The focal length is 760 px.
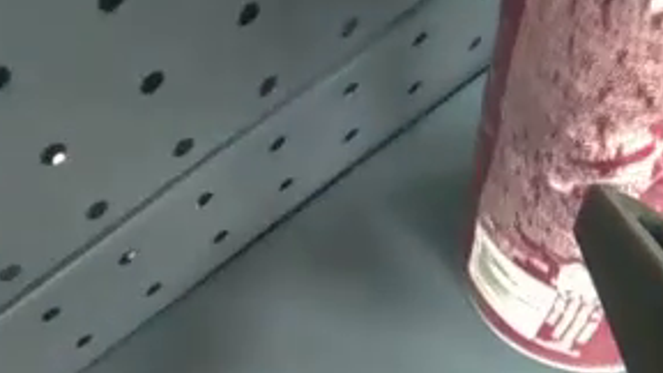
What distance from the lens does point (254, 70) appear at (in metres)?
0.176

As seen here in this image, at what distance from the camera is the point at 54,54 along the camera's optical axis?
0.132 meters

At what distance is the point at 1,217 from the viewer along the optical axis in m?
0.149

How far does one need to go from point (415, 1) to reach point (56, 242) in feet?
0.356

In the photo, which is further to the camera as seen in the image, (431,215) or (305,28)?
(431,215)

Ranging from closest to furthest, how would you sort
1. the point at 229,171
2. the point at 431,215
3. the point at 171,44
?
the point at 171,44 → the point at 229,171 → the point at 431,215

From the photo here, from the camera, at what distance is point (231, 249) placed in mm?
228

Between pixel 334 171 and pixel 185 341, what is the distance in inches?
2.75

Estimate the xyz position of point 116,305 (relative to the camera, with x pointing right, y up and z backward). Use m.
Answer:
(-0.060, -0.033, -0.203)

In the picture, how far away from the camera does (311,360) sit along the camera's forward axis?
21.7cm

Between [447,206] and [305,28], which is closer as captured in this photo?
[305,28]

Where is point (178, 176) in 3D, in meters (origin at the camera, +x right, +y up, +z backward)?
(-0.038, 0.003, -0.184)

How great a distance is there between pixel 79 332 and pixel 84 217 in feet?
0.156

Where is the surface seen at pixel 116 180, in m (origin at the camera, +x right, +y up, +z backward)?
(-0.049, 0.002, -0.168)

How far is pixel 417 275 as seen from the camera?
0.229 metres

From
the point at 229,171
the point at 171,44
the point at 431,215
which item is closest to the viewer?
the point at 171,44

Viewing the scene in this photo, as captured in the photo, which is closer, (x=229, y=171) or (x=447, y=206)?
(x=229, y=171)

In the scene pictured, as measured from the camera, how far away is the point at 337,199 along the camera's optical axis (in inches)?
9.48

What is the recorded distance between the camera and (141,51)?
14.7 centimetres

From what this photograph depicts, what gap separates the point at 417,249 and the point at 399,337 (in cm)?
2.8

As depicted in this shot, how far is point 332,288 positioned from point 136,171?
3.14 inches

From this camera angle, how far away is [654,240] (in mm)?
114

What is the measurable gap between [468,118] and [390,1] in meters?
0.070
